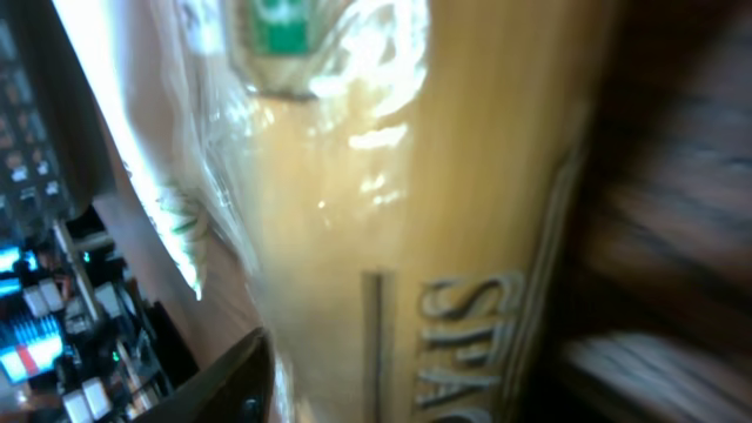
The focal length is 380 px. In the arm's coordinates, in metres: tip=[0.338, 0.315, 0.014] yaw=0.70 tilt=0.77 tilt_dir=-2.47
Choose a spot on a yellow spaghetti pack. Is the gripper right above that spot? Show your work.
Yellow spaghetti pack: pixel (470, 176)
Where the gripper would land: (371, 349)
Gap right in the image ≈ 0.023 m
Gap up in the image ≈ 0.050 m
Image right, in the arm's axes = (cos(yaw), sin(yaw)) = (cos(0.70), sin(0.70)) = (0.765, 0.644)
Image up, in the arm's axes = (-sin(yaw), cos(yaw)) = (-0.644, 0.765)
Move = gap right × image right + gap up × image up = 0.023 × (0.765, 0.644) + 0.050 × (-0.644, 0.765) = (-0.015, 0.053) m
Target = tip + move = (0.338, 0.315) + (-0.015, 0.053) = (0.323, 0.368) m
Length of the move = √((-0.015)² + 0.053²) = 0.055 m
Lined up (within 0.02 m)? 0.055 ≥ 0.02, so no
